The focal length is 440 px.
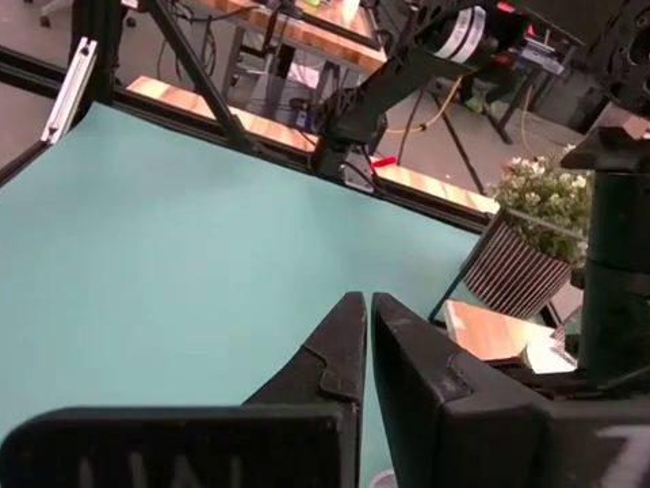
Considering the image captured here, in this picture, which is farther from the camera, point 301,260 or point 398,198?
point 398,198

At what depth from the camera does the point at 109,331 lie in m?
0.39

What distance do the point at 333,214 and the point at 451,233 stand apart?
21.9 centimetres

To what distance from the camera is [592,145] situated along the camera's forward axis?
23.3 cm

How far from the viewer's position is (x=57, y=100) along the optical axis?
57.8cm

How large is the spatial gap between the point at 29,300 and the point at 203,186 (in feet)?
0.89

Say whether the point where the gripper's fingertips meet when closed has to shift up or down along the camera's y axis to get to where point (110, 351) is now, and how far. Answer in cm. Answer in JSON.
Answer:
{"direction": "down", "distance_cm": 7.3}

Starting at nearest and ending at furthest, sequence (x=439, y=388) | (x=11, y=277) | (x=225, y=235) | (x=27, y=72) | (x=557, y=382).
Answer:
(x=439, y=388)
(x=557, y=382)
(x=11, y=277)
(x=225, y=235)
(x=27, y=72)

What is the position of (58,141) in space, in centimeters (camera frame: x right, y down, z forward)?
(-34.3, -13.2, 57.0)

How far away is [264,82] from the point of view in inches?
108.34

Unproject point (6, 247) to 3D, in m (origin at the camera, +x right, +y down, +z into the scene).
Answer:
(-0.301, 0.003, 0.419)

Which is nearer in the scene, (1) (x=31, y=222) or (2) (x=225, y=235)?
(1) (x=31, y=222)

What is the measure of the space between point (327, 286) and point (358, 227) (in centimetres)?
15.5

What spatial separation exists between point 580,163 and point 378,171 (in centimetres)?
56.4

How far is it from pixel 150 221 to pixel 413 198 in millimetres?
448

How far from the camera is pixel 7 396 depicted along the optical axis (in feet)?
1.06

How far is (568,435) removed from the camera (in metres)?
0.03

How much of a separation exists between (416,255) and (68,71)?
0.54m

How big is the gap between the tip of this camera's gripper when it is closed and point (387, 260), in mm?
520

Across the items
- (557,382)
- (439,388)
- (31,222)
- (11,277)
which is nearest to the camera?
(439,388)

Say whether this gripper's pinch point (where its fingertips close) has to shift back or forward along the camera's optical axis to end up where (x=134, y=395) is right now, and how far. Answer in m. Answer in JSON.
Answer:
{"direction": "forward", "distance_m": 0.246}

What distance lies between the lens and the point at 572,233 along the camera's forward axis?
518 mm

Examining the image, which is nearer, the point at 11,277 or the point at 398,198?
the point at 11,277

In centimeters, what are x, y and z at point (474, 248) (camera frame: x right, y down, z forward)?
(21.6, 0.7, 63.3)

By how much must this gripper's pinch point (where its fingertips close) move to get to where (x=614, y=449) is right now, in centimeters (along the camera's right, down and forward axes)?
(1.1, -0.2, -7.4)

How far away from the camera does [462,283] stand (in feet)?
2.13

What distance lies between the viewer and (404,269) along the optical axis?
24.41 inches
